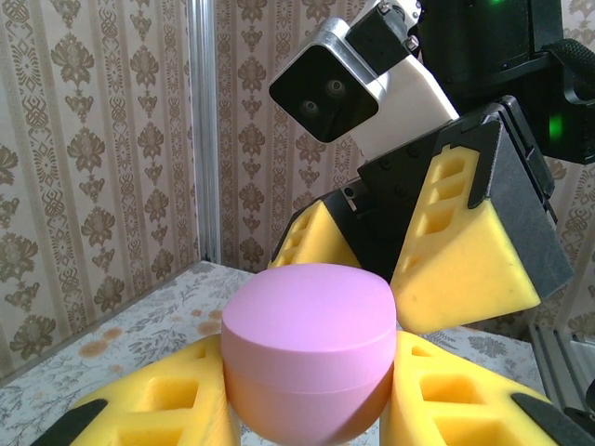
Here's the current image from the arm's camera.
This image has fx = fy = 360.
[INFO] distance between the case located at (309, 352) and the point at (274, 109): 75.1 cm
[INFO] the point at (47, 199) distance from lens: 54.9 cm
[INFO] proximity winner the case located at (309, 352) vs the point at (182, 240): the case located at (309, 352)
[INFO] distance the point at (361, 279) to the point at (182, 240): 82.8 cm
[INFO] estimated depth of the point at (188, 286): 76.5 cm
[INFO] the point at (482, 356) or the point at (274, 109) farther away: the point at (274, 109)
